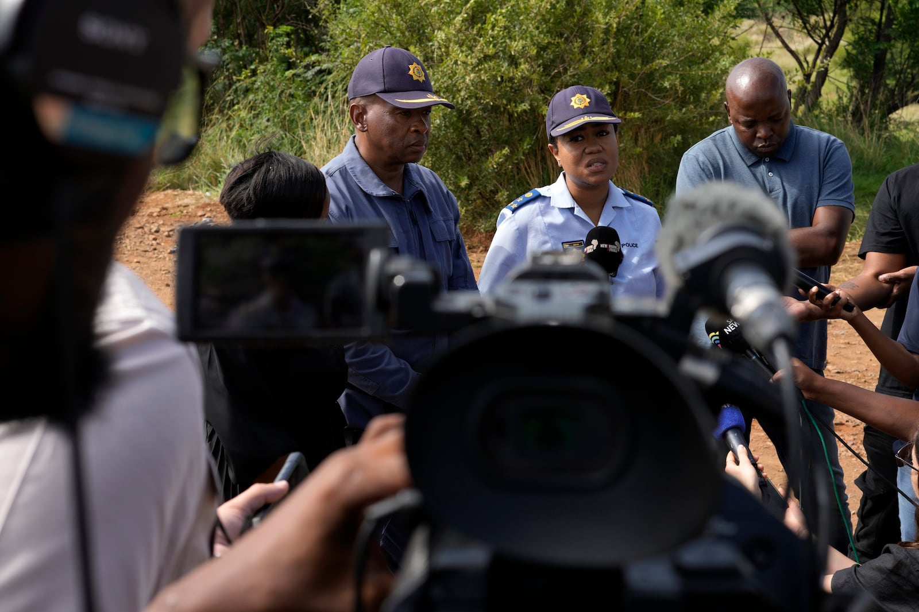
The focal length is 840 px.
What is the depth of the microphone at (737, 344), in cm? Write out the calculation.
Edges: (706, 332), (771, 365)
True size across the line of sight ~ 26.9 cm
Apparent size = sqrt((771 - 706)**2 + (365 - 332)**2) = 73 px
Depth = focal length * true size / apparent size = 840 * 26.9 / 73 = 309.5 cm
